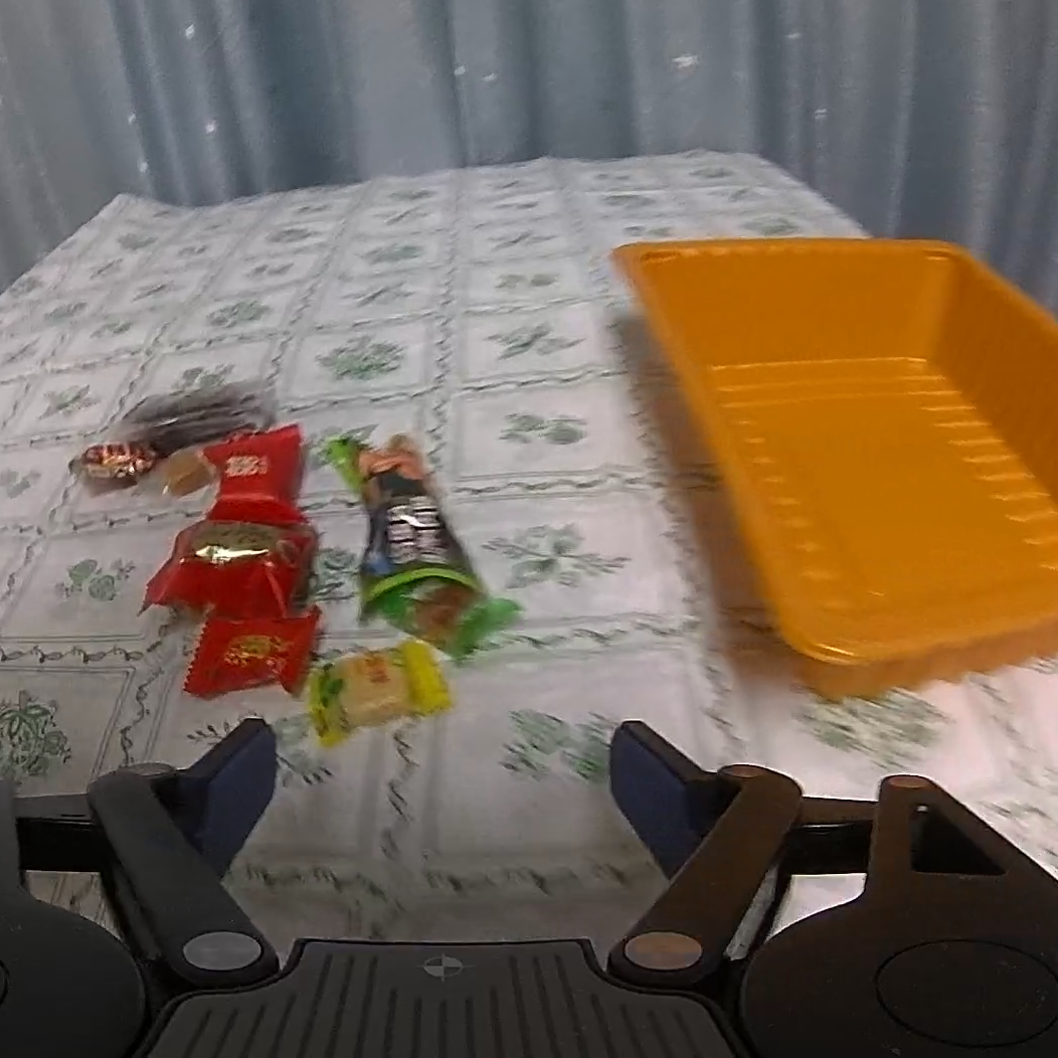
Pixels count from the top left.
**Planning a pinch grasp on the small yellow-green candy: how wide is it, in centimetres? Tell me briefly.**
2.5 centimetres wide.

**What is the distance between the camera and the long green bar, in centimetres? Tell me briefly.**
28.3 centimetres.

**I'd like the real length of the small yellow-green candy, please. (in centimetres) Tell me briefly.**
4.8 centimetres or so.

